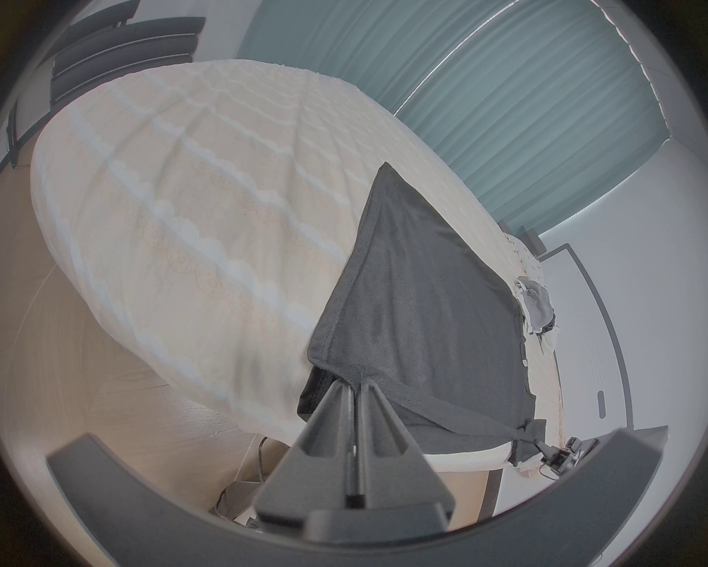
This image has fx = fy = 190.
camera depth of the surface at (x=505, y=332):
37.0 centimetres
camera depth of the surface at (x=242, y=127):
18.2 centimetres
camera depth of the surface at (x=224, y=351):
10.3 centimetres
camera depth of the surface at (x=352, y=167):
28.0 centimetres
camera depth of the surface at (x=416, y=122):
116.2 centimetres
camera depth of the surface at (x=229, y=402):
10.0 centimetres
